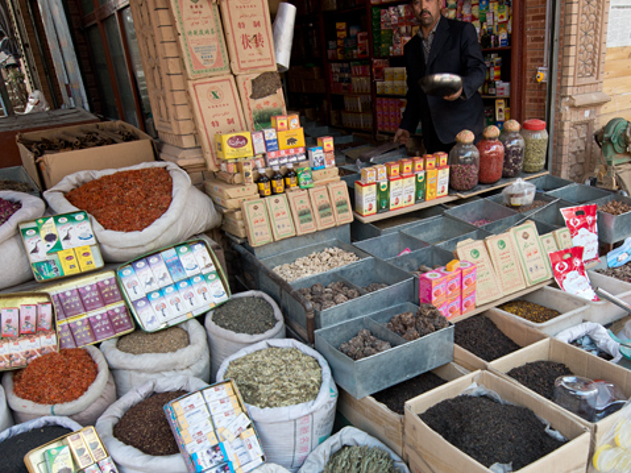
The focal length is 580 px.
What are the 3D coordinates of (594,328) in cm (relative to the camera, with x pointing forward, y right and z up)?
(270, 141, -46)

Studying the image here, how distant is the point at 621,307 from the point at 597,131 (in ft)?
7.81

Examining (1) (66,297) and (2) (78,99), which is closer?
(1) (66,297)

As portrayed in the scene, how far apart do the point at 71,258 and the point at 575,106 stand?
3791mm

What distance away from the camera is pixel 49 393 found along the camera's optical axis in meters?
2.54

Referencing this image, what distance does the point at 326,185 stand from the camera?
3.45 m

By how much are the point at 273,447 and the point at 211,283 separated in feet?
3.25

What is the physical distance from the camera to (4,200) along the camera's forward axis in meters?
3.15

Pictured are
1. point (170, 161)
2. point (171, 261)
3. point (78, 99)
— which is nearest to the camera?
point (171, 261)

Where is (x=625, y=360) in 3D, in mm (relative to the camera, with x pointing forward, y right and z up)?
(2634, 1549, -615)

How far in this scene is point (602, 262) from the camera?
356cm

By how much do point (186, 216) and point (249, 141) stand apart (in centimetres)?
57

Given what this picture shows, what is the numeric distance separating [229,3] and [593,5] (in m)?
2.83

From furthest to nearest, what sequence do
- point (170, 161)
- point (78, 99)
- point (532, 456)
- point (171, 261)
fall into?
point (78, 99) → point (170, 161) → point (171, 261) → point (532, 456)

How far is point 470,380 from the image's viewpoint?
7.81 ft

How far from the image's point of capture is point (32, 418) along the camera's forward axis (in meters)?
2.51

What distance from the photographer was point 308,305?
9.06 ft

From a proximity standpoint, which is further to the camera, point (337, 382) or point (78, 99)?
point (78, 99)

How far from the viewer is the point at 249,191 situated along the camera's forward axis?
3.26m

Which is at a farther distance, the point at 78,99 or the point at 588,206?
the point at 78,99

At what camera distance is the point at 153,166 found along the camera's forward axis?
345 cm

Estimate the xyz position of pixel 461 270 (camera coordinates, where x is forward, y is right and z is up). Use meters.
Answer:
(2.92, 0.77, -0.18)

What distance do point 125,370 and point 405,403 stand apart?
4.21 feet
